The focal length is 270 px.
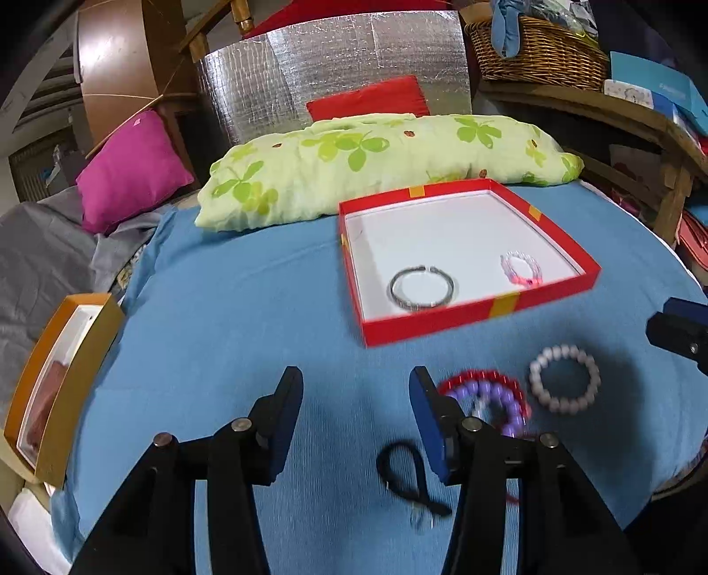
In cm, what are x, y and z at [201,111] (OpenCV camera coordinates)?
(-59.5, -75.2, 73.7)

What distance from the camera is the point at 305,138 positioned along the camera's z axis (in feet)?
1.437

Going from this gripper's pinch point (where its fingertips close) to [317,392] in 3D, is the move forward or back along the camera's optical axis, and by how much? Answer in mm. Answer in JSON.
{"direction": "forward", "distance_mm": 78}

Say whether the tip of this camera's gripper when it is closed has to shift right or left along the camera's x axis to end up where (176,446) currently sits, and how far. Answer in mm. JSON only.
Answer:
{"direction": "left", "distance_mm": 55}

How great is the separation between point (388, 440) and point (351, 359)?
0.078m

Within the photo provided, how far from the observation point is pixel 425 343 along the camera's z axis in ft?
0.725

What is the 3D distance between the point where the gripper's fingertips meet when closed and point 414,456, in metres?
0.084

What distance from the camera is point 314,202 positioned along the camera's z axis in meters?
0.421

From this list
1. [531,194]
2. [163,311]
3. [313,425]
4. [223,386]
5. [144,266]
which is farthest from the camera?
[144,266]

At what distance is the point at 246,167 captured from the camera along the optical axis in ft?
1.414

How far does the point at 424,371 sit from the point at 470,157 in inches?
16.68

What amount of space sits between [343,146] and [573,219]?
15.95 inches

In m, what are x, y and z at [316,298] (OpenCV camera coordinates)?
(-0.041, -0.006, 0.294)

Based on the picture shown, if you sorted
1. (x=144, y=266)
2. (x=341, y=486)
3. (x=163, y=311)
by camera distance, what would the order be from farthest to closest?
(x=144, y=266) > (x=163, y=311) > (x=341, y=486)

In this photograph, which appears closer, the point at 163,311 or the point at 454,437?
the point at 454,437

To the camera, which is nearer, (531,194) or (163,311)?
(163,311)

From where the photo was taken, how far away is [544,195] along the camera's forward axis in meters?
0.394

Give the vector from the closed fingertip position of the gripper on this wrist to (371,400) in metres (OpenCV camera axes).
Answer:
(0.014, 0.038, 0.065)

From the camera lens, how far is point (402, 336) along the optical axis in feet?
0.729

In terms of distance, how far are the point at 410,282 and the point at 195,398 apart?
9.73 inches

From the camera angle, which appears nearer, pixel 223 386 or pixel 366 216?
pixel 223 386

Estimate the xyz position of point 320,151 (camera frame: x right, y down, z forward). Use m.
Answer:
(-0.056, -0.257, 0.406)

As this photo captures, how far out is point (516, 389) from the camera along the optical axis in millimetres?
161

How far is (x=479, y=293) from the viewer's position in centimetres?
24.4

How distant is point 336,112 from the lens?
0.777 metres

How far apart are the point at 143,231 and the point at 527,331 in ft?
2.696

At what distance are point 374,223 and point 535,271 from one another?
0.230 metres
